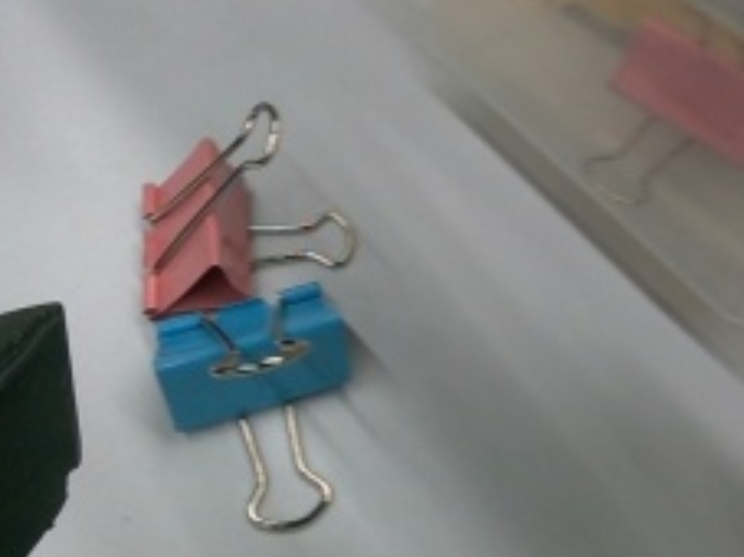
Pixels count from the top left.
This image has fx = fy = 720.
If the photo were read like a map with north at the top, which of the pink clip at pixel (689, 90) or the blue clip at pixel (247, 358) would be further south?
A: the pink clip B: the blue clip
B
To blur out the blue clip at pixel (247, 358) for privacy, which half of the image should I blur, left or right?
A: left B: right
A
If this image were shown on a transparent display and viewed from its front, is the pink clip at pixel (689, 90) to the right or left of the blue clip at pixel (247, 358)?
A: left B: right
B
